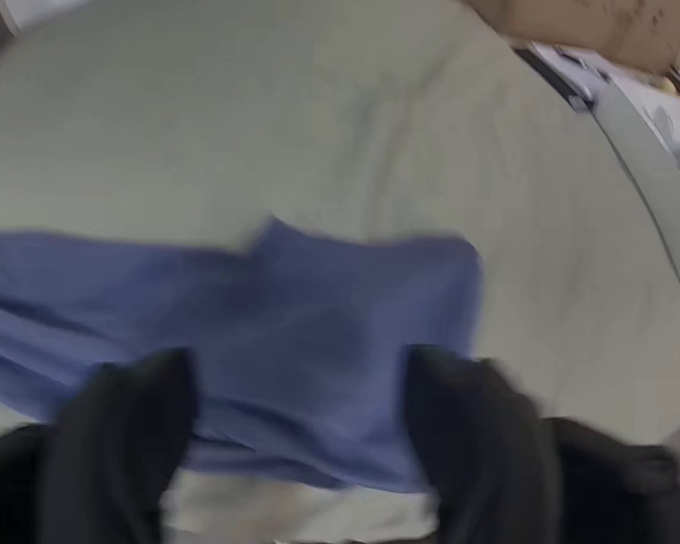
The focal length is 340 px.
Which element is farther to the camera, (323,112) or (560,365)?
(323,112)

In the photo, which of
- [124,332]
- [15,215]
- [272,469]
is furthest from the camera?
[15,215]

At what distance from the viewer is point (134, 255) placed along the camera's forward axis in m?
0.249

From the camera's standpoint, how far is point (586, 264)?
26.8 cm

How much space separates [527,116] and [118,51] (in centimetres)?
65.3

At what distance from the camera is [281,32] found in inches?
16.19

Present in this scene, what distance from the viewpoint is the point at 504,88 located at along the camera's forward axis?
37.1 cm

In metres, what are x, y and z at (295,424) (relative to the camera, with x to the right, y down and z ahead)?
(-0.025, 0.097, 0.199)

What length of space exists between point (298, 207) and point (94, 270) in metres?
0.190

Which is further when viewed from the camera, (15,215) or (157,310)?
(15,215)

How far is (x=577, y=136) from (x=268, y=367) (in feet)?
1.433

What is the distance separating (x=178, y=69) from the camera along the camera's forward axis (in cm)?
36.9

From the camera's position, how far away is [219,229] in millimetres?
267

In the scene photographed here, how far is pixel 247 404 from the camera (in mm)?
203

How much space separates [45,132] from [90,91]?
0.316 ft

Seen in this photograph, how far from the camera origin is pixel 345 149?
0.308 metres

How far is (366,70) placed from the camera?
0.367 meters

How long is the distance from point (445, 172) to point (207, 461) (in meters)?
0.308

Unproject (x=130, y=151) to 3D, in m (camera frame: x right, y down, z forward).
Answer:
(-0.230, -0.126, 0.303)

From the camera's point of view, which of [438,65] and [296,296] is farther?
[438,65]

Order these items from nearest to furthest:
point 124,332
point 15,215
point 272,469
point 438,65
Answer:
point 272,469, point 124,332, point 15,215, point 438,65

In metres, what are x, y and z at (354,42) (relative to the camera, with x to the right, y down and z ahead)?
(0.030, -0.320, 0.399)

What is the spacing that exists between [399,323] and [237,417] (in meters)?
0.123
